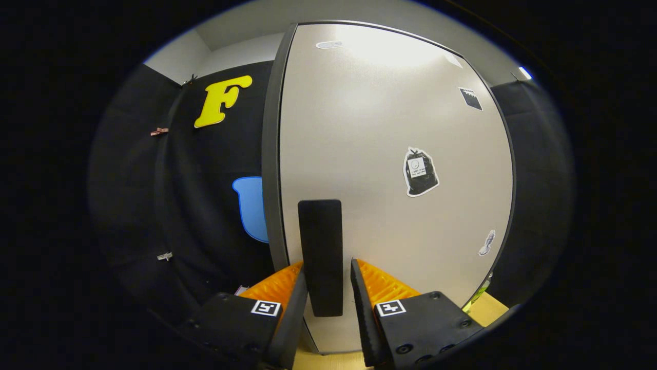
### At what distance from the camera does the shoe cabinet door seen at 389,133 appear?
147 mm

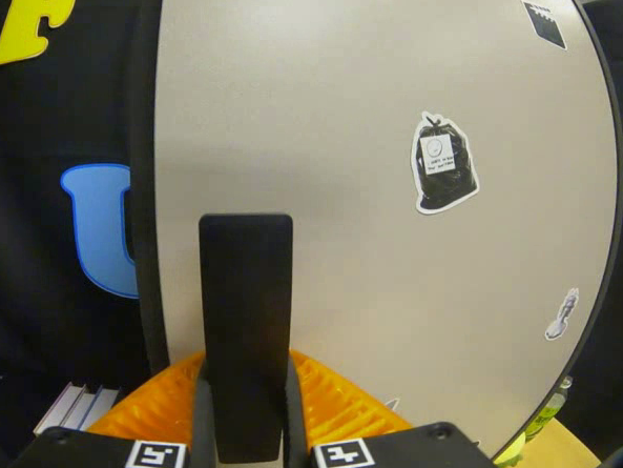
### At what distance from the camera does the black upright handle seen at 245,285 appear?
113 mm

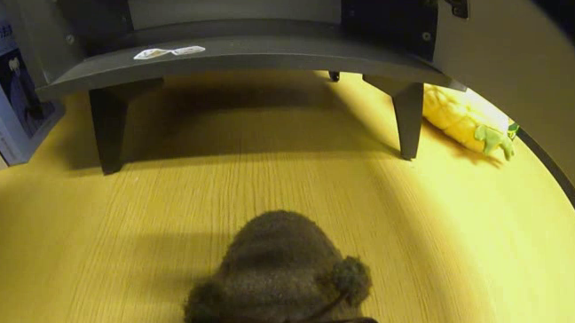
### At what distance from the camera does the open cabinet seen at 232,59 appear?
212 mm

